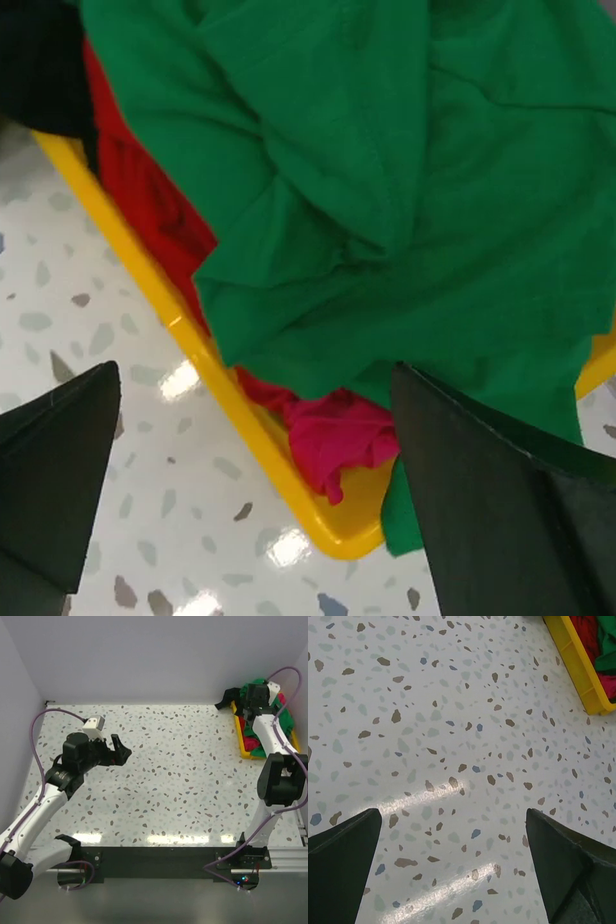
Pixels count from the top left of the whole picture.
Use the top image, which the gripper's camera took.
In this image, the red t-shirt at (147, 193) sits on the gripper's left.
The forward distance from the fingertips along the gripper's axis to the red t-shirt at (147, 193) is 11.6 cm.
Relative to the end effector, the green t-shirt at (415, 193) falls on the right.
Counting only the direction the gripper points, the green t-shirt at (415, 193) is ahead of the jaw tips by 6.3 cm.
